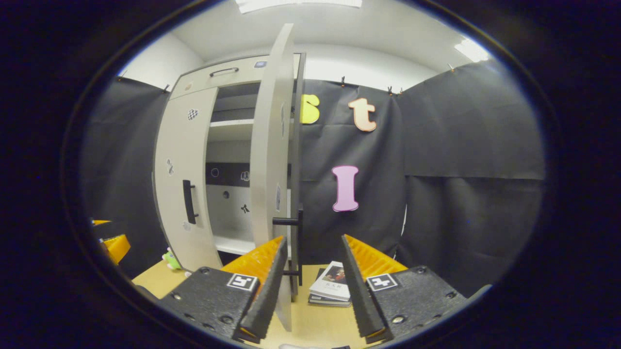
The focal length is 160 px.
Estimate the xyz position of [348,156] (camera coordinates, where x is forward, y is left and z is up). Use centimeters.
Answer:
(95.2, -22.8, 15.7)

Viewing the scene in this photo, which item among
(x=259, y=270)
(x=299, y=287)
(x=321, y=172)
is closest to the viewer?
(x=259, y=270)

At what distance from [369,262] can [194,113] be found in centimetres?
57.8

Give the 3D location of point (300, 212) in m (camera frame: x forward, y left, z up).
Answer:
(0.164, 0.013, -0.041)

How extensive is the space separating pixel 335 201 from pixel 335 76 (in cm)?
104.4

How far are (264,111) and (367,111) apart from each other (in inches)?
40.52

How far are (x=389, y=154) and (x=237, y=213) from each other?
3.316 feet

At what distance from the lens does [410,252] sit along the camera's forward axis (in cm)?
82.6

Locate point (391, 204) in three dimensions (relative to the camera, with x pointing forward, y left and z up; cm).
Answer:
(96.8, -54.9, -20.4)

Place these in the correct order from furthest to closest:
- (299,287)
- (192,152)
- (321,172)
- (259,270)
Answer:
(321,172) > (299,287) > (192,152) > (259,270)

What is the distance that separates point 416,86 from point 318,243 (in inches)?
55.91

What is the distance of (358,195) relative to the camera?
0.954m

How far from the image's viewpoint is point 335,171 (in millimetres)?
934

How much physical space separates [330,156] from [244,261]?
34.54 inches

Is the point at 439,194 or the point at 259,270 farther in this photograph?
the point at 439,194

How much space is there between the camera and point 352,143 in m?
0.954

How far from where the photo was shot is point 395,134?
3.129 ft

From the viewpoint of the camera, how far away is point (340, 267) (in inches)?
25.90

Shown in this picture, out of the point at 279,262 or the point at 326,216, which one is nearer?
the point at 279,262

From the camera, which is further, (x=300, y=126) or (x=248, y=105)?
(x=248, y=105)

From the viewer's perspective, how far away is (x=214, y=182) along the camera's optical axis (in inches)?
26.66

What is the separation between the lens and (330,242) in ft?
3.141

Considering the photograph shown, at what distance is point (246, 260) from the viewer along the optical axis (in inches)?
3.73
